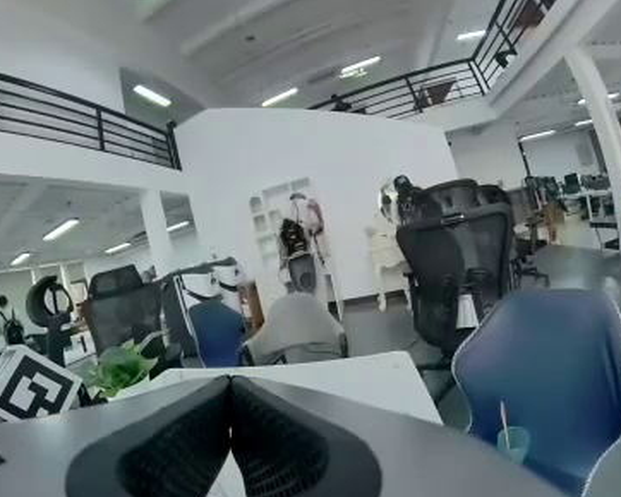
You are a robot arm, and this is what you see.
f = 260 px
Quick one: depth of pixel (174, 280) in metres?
2.62 m from the camera.
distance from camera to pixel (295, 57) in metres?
Estimated at 5.89 m.
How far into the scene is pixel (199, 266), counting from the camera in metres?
It's about 2.81 m away.
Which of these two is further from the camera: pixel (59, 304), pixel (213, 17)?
Pixel (213, 17), I'd say.
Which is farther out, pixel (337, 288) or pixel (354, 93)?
It's pixel (354, 93).
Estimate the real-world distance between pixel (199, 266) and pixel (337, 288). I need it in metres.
My estimate is 1.76 m.
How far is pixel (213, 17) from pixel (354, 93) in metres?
Best guess: 3.24 m.
